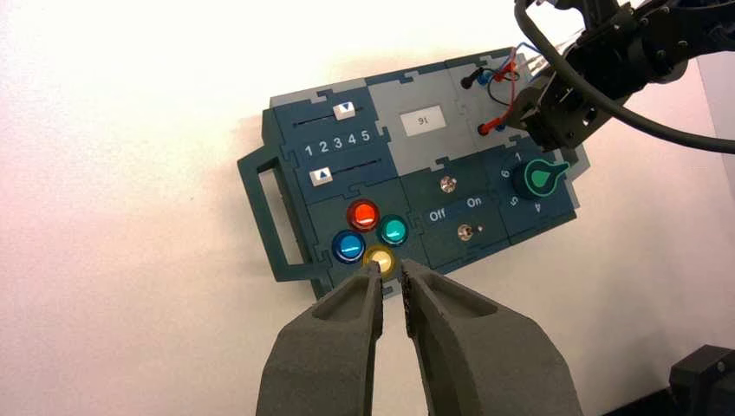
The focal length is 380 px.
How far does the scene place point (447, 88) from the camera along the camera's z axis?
415mm

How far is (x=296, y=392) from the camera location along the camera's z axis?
0.069 meters

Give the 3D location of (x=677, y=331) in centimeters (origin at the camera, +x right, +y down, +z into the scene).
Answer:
(48.1, 18.9, 57.4)

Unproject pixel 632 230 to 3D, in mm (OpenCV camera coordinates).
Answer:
(412, 33, 576)

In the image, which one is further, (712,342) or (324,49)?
(712,342)

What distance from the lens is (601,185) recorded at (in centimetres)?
57.2

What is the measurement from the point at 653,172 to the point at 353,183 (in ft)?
1.760

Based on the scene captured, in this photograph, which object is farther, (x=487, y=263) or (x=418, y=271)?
(x=487, y=263)

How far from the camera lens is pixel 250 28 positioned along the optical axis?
45.6cm

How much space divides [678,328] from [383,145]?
561 mm

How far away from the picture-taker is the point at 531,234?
0.418 m

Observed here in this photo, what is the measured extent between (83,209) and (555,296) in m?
0.584

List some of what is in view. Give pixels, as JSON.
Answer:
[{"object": "yellow button", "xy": [380, 259]}]

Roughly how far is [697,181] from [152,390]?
0.850m

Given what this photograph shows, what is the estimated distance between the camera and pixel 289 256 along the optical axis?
16.73 inches

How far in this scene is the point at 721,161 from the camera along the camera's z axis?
0.654 metres

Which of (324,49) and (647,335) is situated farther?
(647,335)

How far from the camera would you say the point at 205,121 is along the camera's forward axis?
1.400 feet
